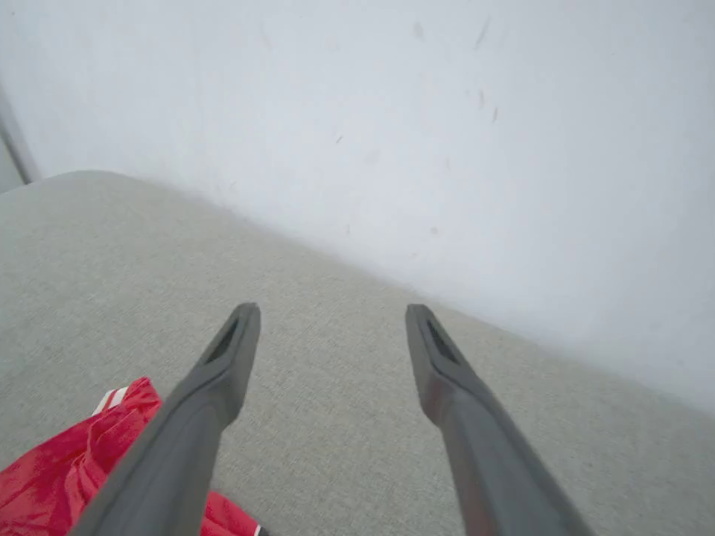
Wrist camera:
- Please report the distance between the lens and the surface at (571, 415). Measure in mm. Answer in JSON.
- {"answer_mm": 331}
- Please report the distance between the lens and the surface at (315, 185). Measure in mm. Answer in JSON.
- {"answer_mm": 531}
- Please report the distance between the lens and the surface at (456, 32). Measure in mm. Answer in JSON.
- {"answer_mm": 348}
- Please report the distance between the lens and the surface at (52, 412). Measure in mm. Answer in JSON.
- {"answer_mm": 259}
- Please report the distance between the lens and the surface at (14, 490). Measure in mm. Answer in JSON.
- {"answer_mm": 205}
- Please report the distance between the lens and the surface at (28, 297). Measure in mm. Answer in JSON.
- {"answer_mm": 339}
